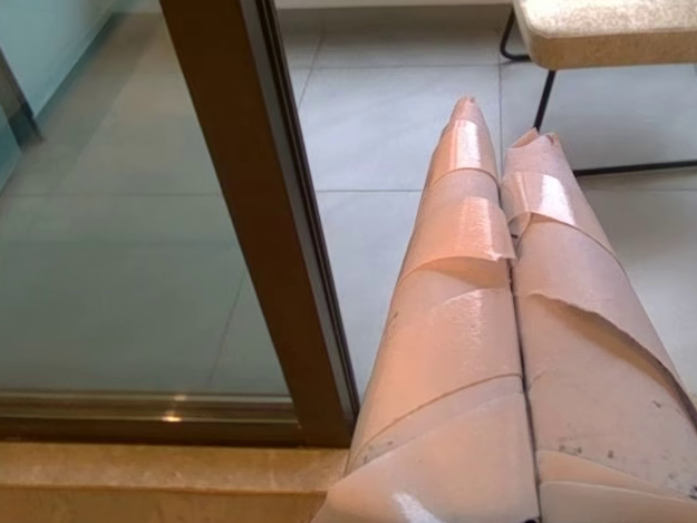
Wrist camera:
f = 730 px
From the camera, how far is the spot at [406, 23], in m? Roughly is fine. Tell me briefly.
Close to 2.3 metres.
depth from camera for the spot at [186, 231]
Report lengths in m. Roughly is fine. Tell me briefly.
I'd estimate 1.0 metres.
I'd like the distance from the camera to the spot at [666, 306]. Report lengths in m. Roughly is fine. Tell me briefly.
Roughly 1.5 metres.
Guess how far the spot at [245, 384] is from the lens. Report lengths in m. Roughly is fine. Tell me briefly.
Estimated at 1.3 metres.
Tell me the distance between the spot at [258, 352] and the spot at [666, 306]. Report lengths in m. Roughly is fine. Tell me briefly.
My estimate is 0.9 metres.
Give the 3D distance separating the spot at [245, 384] and the spot at [406, 23]. Report lengths in m. Roughly is fine. Tell me briefly.
About 1.5 metres, straight-line.
